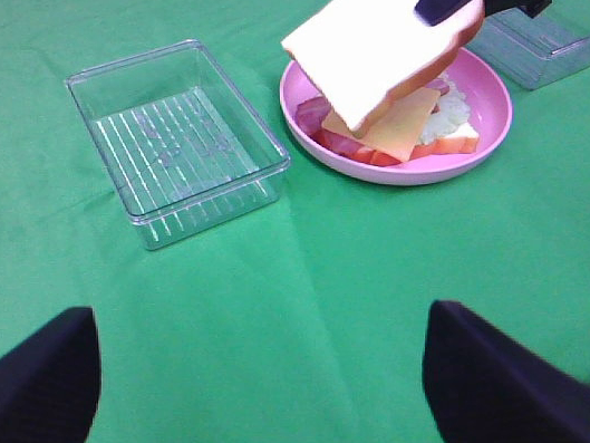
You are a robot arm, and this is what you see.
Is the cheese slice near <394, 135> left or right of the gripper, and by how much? Right by 0.122 metres
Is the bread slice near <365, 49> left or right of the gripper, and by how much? Right by 0.081 metres
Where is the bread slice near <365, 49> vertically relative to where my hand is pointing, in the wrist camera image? Up by 0.031 metres
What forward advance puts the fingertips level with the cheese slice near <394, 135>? 0.366 metres
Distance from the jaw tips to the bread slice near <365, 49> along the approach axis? 0.310 metres
